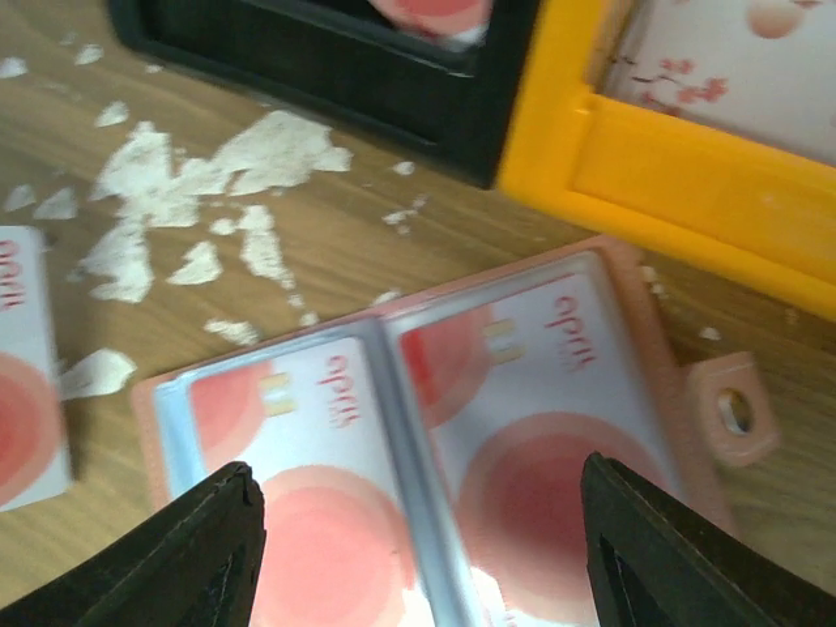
[INFO] fingertip distance (the salmon-pink card holder seen at (416, 434)) (millimetres): 48
